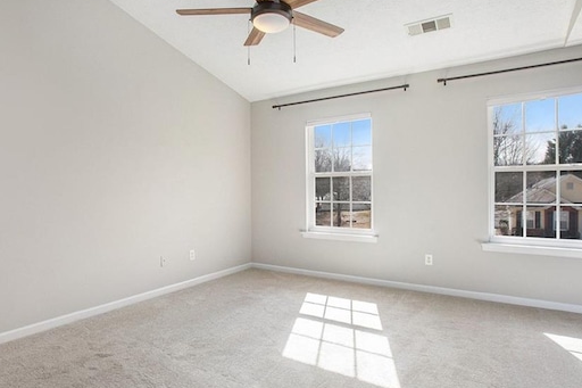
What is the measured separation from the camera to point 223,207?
487 cm

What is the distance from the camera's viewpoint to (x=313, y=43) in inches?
151

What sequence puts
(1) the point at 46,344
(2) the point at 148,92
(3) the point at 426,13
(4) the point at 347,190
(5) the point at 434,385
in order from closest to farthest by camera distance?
(5) the point at 434,385 < (1) the point at 46,344 < (3) the point at 426,13 < (2) the point at 148,92 < (4) the point at 347,190

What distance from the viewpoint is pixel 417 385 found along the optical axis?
6.98ft

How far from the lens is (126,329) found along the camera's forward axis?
2.93 meters

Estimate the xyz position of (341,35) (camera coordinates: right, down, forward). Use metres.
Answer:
(0.49, -1.55, 3.63)

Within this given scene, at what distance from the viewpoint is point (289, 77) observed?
4.54 meters

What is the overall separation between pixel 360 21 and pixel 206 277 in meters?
3.37

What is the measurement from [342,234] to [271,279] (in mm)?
1097

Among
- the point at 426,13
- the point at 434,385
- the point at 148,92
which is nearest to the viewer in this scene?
the point at 434,385

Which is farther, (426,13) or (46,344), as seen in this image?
(426,13)

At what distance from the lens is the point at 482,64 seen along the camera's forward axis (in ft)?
12.6

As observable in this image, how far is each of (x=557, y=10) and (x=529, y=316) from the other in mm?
2584

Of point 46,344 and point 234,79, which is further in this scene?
point 234,79

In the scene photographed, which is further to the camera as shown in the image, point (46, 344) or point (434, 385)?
point (46, 344)

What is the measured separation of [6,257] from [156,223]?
1444 mm

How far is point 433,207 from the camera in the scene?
4067 millimetres

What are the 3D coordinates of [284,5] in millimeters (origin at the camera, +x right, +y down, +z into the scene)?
(-47, -1253, 2436)

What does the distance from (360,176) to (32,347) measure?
12.4ft

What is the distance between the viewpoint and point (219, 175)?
4.81 metres

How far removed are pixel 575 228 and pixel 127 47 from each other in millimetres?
4728

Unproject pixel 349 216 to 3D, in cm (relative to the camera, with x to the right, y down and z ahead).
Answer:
(75, 30, 472)

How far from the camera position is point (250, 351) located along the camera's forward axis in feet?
8.41
